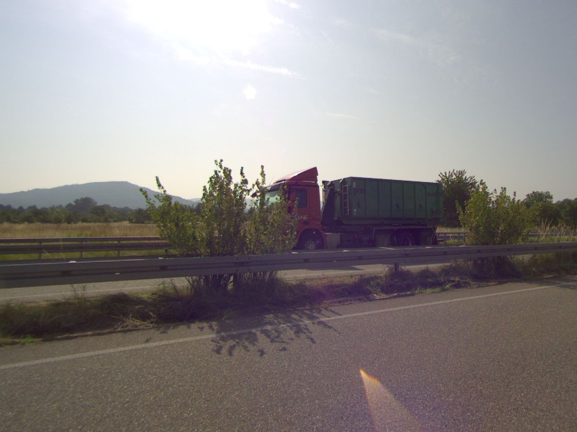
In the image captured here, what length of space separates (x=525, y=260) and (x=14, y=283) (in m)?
12.3

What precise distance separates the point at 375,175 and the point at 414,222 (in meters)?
3.54

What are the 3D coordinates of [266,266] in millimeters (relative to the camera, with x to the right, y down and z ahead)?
(-400, 889, 7088)

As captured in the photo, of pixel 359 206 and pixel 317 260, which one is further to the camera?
pixel 359 206

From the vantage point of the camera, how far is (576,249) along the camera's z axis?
12.8 metres

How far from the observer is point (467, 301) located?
6350mm

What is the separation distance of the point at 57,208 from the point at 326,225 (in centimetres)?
4037

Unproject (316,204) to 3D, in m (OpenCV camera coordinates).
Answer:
(1.12, -0.46, 15.16)

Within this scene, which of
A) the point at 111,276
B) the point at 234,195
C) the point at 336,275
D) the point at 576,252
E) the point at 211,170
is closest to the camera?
the point at 111,276

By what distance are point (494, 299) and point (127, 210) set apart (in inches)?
2355

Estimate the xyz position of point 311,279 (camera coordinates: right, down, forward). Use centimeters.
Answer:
(47, 129, 803)

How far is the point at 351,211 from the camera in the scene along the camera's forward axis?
17281 mm

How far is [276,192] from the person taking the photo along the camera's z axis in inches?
311

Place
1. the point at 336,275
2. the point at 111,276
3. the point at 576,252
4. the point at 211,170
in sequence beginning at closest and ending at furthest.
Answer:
the point at 111,276, the point at 211,170, the point at 336,275, the point at 576,252

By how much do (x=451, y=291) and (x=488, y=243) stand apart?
3.82 m

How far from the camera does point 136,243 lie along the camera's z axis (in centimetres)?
1620

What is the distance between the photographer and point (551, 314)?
5515 mm

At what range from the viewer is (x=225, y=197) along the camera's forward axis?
7.31 m

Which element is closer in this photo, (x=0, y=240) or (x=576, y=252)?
(x=576, y=252)

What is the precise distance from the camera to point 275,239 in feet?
23.9

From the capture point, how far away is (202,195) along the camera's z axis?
753cm

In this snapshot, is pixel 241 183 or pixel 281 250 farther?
pixel 281 250

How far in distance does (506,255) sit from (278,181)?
746 cm
